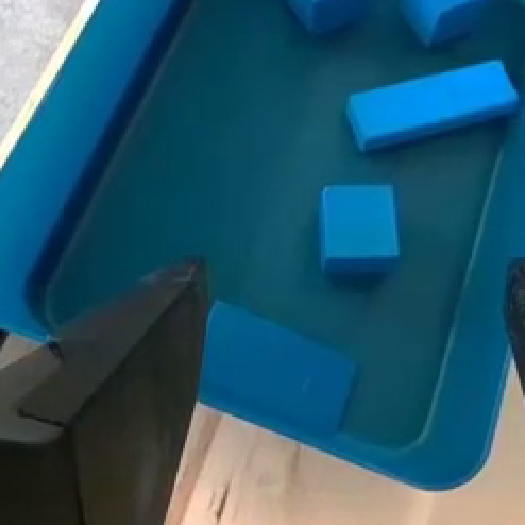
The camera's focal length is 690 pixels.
(1) how big is the blue block near [409, 111] lengthwise
Answer in inches. Return JSON.
Solution: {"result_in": 3.0}
(2) teleop here, will the blue block near [409, 111] fit between the pads at 0.4 inches open? Return JSON.
Solution: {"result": false}
(3) Estimate how far from the lens the blue bin is. Answer in inches. Return JSON.
Solution: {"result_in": 12.6}
